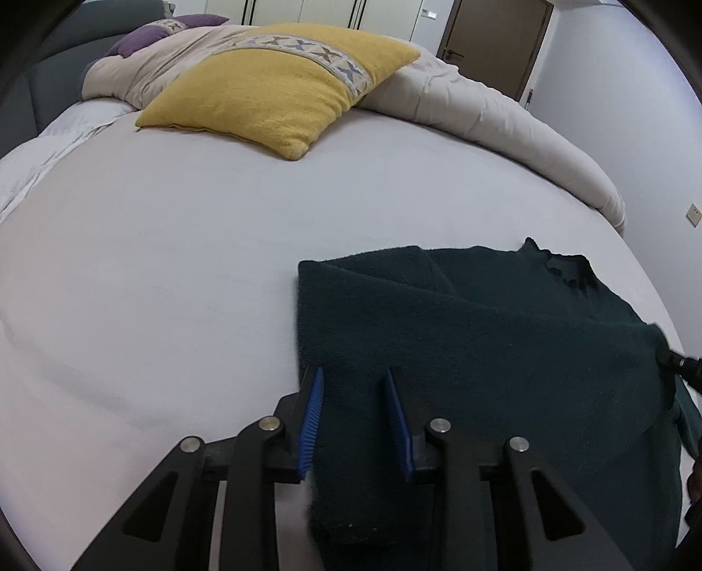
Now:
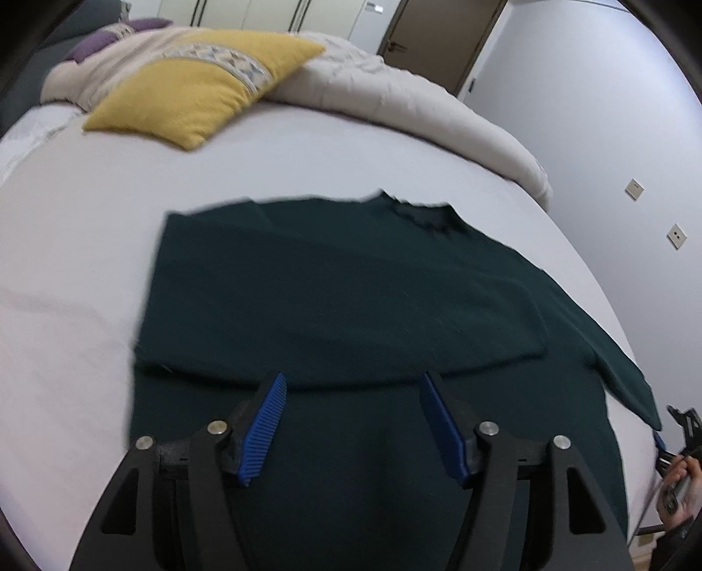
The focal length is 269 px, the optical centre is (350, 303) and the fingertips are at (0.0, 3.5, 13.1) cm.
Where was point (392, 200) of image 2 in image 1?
[541, 251]
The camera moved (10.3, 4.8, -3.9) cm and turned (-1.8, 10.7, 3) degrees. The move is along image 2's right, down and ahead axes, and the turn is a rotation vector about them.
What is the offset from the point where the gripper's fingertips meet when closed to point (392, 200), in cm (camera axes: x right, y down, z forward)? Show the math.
In image 1: (541, 251)
Lens distortion: too large to triangulate
Estimated depth ≈ 30.1 cm
Right of the camera ≈ 5.0 cm
Down from the camera ≈ -12.3 cm
Offset = (right, down, depth) − fingertips = (5.0, -12.3, 30.1) − (0.0, 3.5, 13.1) = (5.0, -15.8, 17.0) cm
Between the fingers? no
